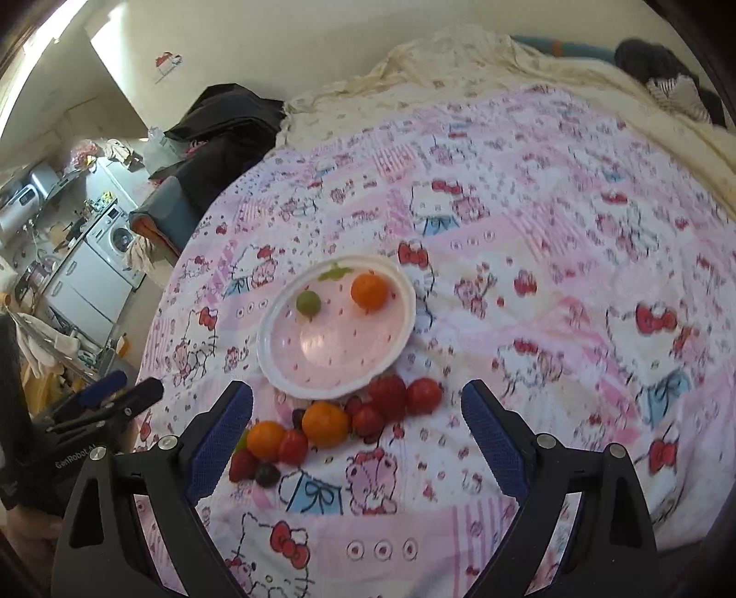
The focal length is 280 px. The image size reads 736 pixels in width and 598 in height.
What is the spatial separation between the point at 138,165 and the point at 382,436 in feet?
11.61

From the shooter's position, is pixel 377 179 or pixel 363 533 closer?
pixel 363 533

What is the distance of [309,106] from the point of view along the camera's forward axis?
1.16m

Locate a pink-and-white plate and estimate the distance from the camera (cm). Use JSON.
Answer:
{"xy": [276, 364], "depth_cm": 32.1}

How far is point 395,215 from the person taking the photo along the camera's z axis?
39.9cm

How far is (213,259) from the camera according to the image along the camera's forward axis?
49.4 cm

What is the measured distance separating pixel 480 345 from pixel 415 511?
6.17 inches

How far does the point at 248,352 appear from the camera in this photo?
1.188 ft

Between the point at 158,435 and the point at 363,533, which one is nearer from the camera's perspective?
the point at 363,533

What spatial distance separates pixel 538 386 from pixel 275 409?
0.27m

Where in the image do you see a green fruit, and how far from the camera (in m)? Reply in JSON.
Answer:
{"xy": [308, 302], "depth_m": 0.356}

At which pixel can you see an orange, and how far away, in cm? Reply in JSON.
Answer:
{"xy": [370, 291], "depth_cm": 31.9}

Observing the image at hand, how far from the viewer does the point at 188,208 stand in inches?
23.55

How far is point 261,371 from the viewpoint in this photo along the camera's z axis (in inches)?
12.66

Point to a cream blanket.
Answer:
(459, 70)

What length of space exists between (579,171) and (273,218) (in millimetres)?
574

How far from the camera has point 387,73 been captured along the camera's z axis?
1012 mm

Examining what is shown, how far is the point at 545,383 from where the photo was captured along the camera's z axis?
193 millimetres

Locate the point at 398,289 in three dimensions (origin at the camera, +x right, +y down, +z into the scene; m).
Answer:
(0.048, -0.019, 0.323)

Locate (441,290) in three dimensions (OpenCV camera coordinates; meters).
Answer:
(0.094, -0.016, 0.304)

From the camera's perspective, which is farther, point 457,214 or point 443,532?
point 457,214
